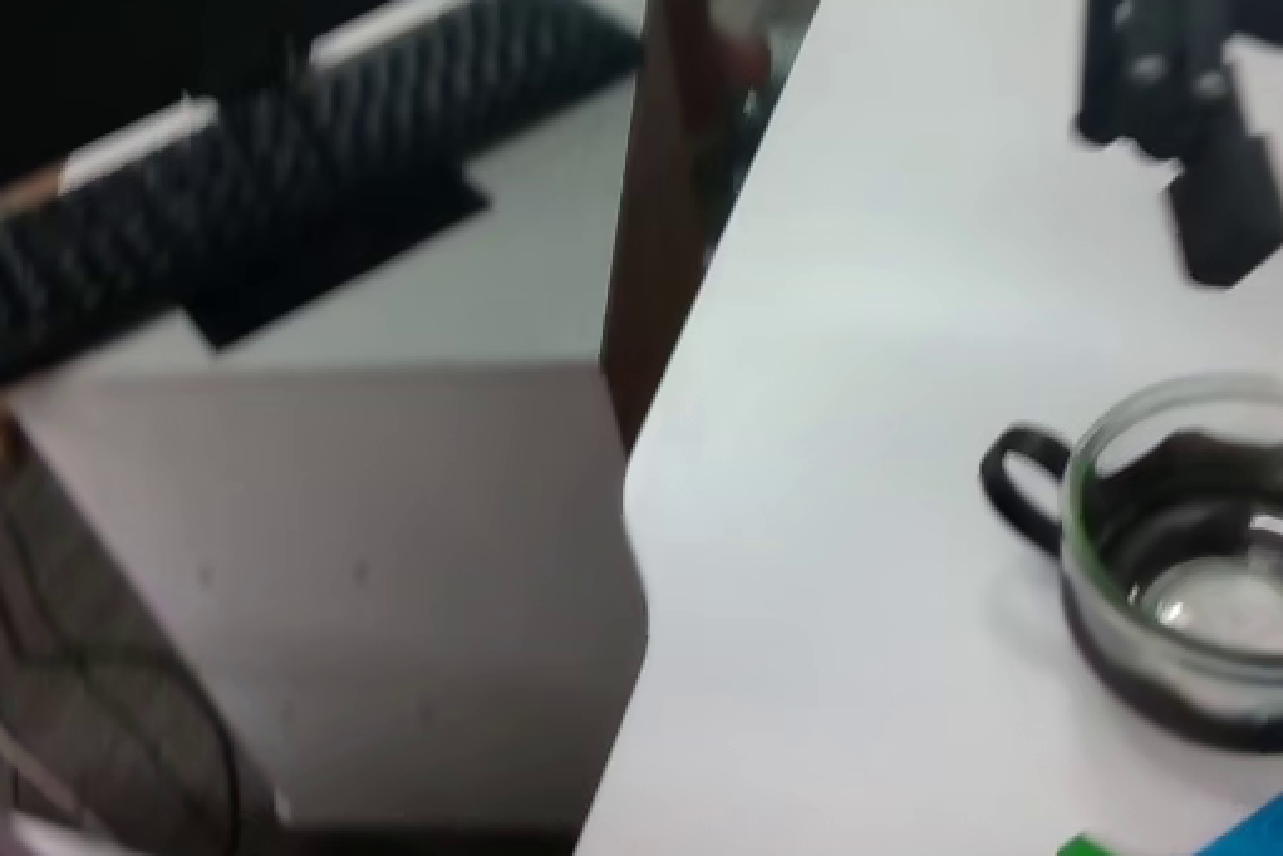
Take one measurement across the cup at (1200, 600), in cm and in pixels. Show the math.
Actual size ≈ 7.8 cm
Opposite edges: (1200, 377), (1200, 741)
Apparent size = 741 - 377 = 364 px
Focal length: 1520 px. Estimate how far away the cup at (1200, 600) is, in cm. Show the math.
Depth = focal length * actual size / apparent size = 1520 * 7.8 / 364 = 32.6 cm
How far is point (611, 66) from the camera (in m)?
0.863
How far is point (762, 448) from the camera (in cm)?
40.8
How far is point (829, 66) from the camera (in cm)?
52.0
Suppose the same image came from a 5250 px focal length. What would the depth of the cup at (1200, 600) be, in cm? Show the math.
Depth = focal length * actual size / apparent size = 5250 * 7.8 / 364 = 112.5 cm
